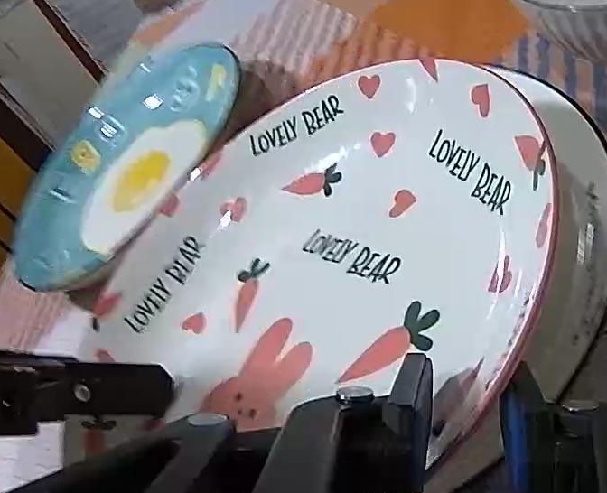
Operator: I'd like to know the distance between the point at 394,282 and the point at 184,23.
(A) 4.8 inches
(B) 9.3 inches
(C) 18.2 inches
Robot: C
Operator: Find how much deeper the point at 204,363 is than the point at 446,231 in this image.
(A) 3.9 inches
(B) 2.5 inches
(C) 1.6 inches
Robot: C
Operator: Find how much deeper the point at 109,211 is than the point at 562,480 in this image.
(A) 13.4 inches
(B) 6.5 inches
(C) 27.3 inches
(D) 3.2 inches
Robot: A
